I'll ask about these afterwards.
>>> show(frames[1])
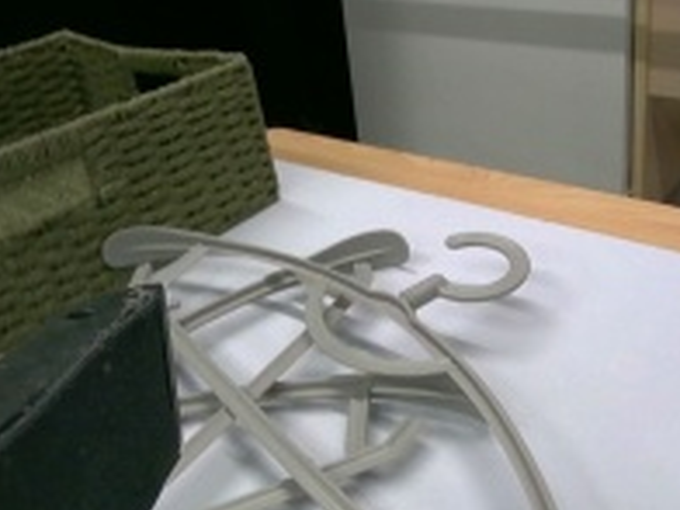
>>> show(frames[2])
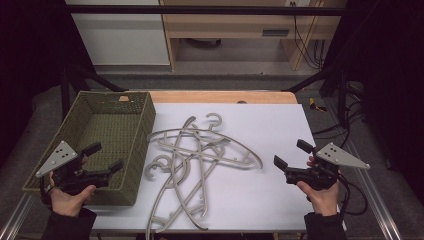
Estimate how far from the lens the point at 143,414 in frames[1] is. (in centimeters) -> Close to 9.0 cm.
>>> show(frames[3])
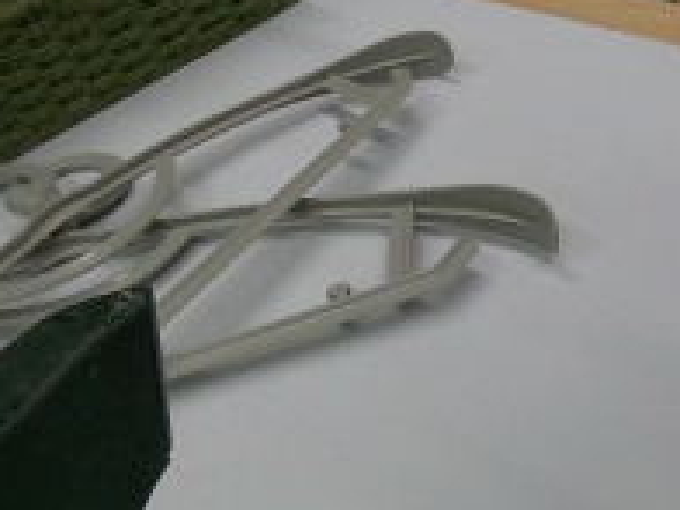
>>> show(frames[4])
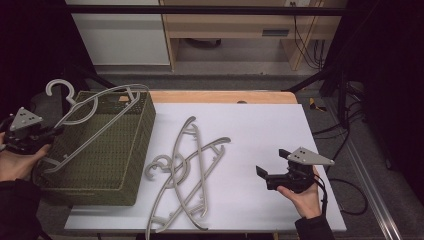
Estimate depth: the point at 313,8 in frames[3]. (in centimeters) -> Looks like 54.0 cm.
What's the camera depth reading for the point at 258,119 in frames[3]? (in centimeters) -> About 43.9 cm from the camera.
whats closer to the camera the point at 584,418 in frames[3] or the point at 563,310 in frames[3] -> It's the point at 584,418 in frames[3].
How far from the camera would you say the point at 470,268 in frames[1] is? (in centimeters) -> Roughly 49.4 cm from the viewpoint.
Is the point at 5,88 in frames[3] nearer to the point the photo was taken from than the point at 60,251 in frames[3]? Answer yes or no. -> no
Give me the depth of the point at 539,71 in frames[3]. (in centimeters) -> I'd estimate 42.9 cm.
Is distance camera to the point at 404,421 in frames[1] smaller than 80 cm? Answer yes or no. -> yes
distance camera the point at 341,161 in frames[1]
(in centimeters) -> Depth: 70.2 cm.
